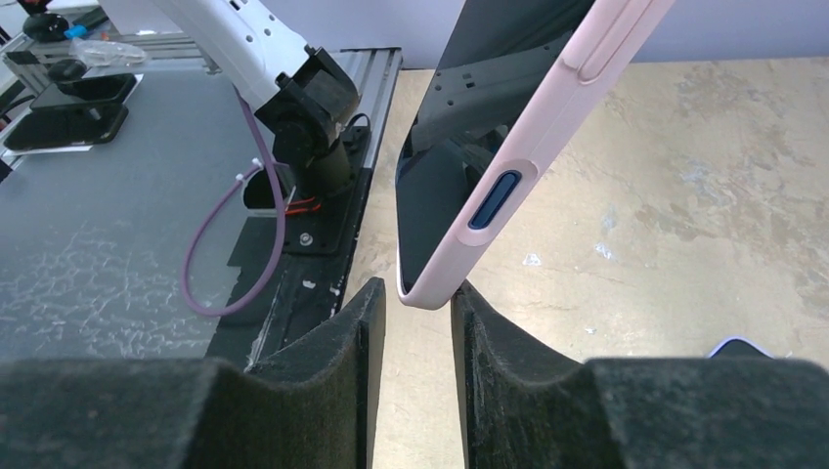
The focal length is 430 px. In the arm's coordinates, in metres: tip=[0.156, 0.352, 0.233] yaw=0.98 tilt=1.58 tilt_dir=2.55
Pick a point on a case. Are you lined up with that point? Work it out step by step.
Case: pixel (547, 127)
Spot straight below the gripper: (417, 284)
Offset right in the image ~ 0.033 m
Offset up in the image ~ -0.015 m, after correcting for the viewing angle (in raw pixels, the point is above the landing spot)
Image right, in the arm's axes = (cos(yaw), sin(yaw)) = (cos(0.98), sin(0.98)) = (0.557, 0.830)
Image up, in the arm's axes = (-sin(yaw), cos(yaw)) = (-0.830, 0.557)
Move = offset right * image right + offset up * image up = 0.033 * (0.557, 0.830) + (-0.015) * (-0.830, 0.557) = (0.031, 0.019) m
Target = tip + move = (0.156, 0.352) + (0.031, 0.019) = (0.187, 0.371) m
Distance to move = sqrt(0.031**2 + 0.019**2) = 0.036 m
Lined up (within 0.02 m)? 0.036 >= 0.02, so no
